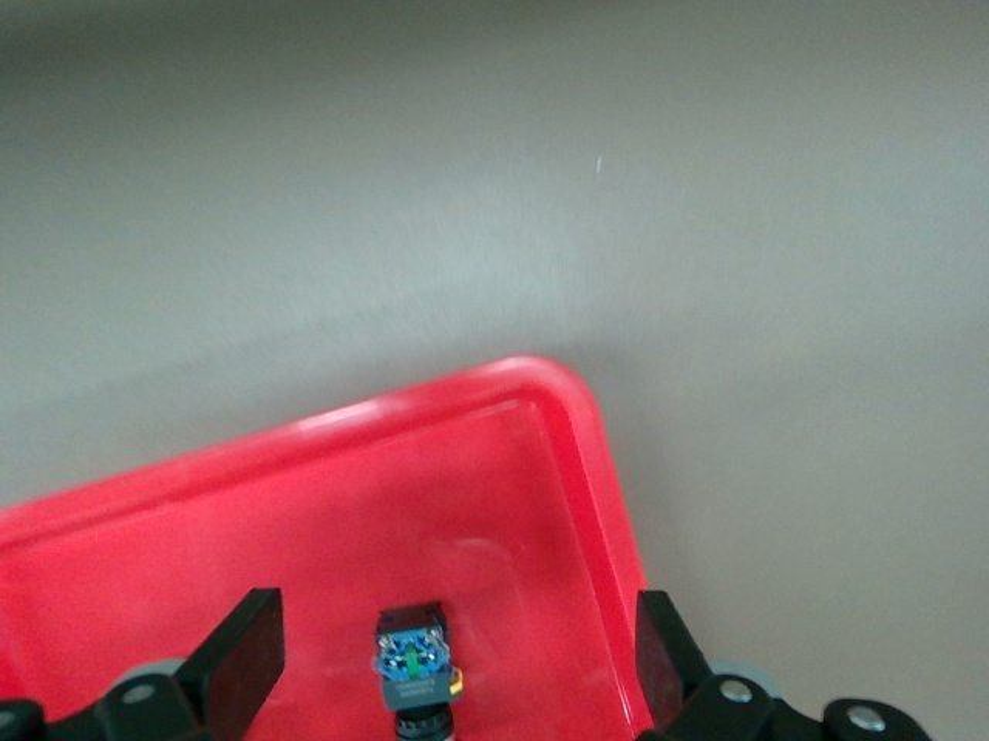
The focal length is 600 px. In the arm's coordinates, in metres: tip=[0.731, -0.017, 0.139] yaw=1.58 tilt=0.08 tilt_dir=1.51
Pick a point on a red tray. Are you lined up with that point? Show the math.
Red tray: at (461, 490)
Spot straight below the gripper: (455, 472)
Gap right in the picture ≈ 0.003 m
Gap up in the picture ≈ -0.010 m
Picture right, in the arm's axes = (cos(yaw), sin(yaw)) = (cos(1.58), sin(1.58)) = (-0.009, 1.000)
Picture up, in the arm's axes = (-sin(yaw), cos(yaw)) = (-1.000, -0.009)
Move = gap right * picture right + gap up * picture up = 0.003 * (-0.009, 1.000) + (-0.010) * (-1.000, -0.009) = (0.010, 0.003) m
New position = tip + move = (0.731, -0.017) + (0.010, 0.003) = (0.741, -0.014) m
Distance to move = sqrt(0.010^2 + 0.003^2) = 0.010 m
Lined up (within 0.02 m)? 0.010 < 0.02, so yes
